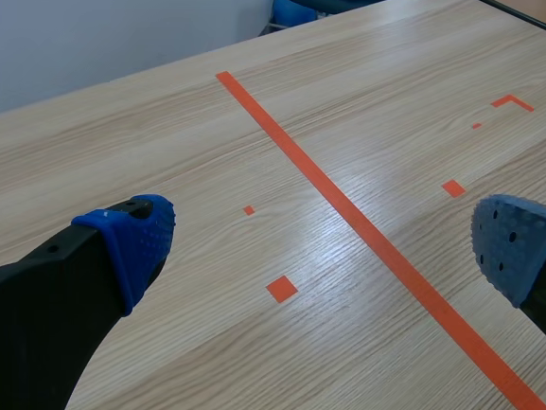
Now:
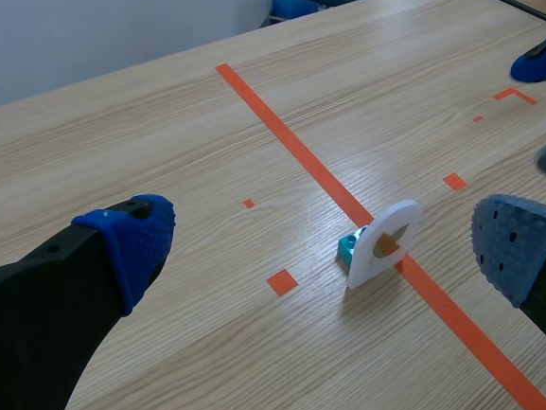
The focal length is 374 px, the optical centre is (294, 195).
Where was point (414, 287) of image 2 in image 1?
[414, 294]
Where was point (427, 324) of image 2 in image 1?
[426, 330]
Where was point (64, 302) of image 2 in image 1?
on the gripper
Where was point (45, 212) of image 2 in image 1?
[47, 219]
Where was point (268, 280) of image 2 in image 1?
[267, 287]
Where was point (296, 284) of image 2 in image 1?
[296, 291]
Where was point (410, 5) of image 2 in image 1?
[408, 13]
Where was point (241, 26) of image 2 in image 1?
[242, 33]
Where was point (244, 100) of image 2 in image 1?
[244, 108]
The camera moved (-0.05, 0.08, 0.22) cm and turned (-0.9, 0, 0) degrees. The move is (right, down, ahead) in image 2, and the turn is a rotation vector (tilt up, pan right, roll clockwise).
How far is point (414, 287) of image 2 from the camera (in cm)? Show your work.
In image 1: (414, 294)
Lens distortion: small
Without the rotation = (414, 294) rotated by (0.9, 0, 0) degrees = (414, 288)
Shift in y = 288 - 287 = 1 px, too small to triangulate
Depth by eye ~ 30.7 cm
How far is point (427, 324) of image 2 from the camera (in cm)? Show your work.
In image 1: (426, 330)
Lens distortion: small
Without the rotation = (426, 330) rotated by (0.9, 0, 0) degrees = (425, 323)
Shift in x = 425 - 427 = -2 px, too small to triangulate
Depth by eye ~ 28.9 cm
